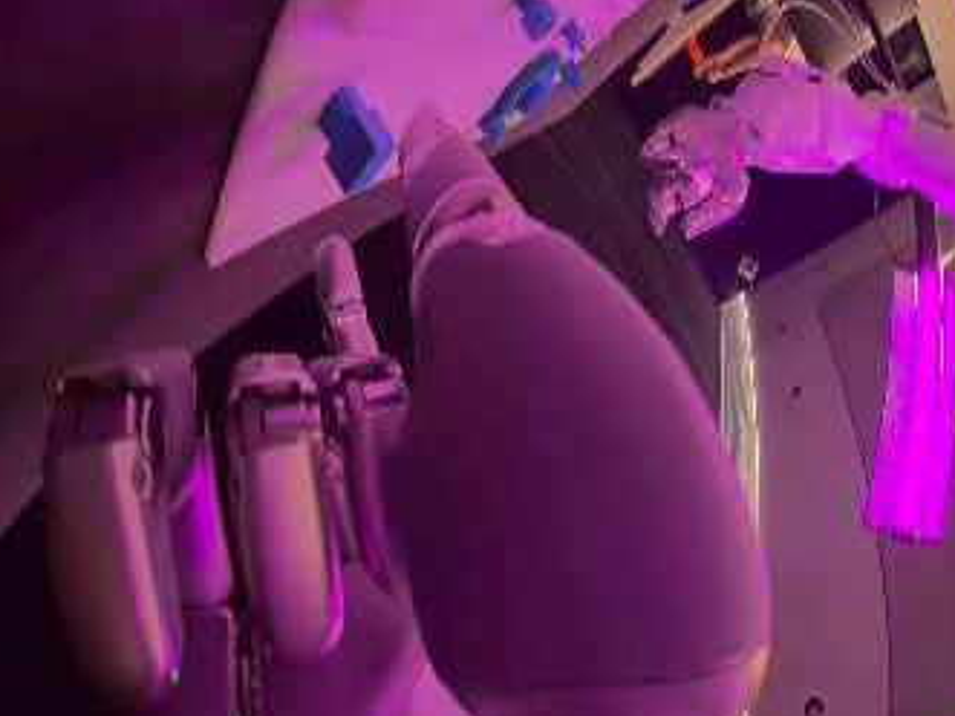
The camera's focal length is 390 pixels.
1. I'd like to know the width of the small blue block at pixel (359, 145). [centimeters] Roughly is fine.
About 2 centimeters
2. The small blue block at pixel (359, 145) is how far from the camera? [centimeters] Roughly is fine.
About 12 centimeters
